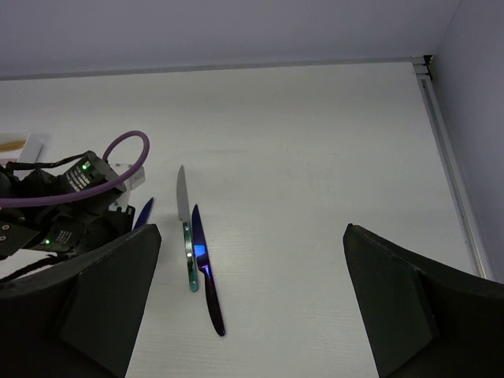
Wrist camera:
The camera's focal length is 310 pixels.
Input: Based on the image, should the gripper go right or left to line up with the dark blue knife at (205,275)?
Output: left
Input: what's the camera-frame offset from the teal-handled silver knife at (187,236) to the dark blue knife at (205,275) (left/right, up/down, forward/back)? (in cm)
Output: right by 3.5 cm / down by 5.3 cm / back by 3.4 cm
